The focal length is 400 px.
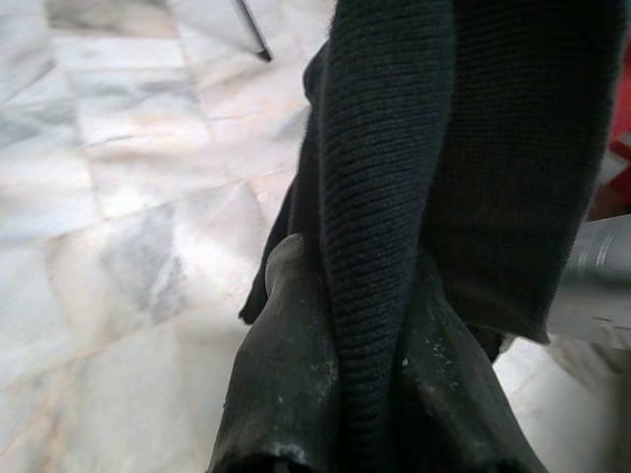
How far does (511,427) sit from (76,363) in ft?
2.566

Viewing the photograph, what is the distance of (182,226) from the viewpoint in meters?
0.822

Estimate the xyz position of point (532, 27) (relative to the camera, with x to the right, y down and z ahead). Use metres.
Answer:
(0.038, -0.037, 0.069)

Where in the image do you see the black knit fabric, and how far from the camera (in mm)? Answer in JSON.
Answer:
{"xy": [394, 177], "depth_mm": 59}

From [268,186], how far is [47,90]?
56.1cm

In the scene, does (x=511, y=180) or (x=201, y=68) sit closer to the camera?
(x=511, y=180)

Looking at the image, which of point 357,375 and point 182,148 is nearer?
point 357,375

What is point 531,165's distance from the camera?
81 mm

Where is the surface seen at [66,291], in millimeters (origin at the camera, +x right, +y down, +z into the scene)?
(-458, 95, 728)

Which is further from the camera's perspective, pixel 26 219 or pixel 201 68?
pixel 201 68

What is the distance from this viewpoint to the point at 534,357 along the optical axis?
0.872 meters

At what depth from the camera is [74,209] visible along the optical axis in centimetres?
80.3

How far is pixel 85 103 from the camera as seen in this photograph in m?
0.912

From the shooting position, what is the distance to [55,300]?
717 mm

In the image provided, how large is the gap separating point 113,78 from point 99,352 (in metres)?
0.653

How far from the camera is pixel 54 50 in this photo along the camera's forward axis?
3.167 ft

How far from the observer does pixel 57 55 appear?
3.151 ft

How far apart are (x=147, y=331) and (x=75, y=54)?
0.728 meters
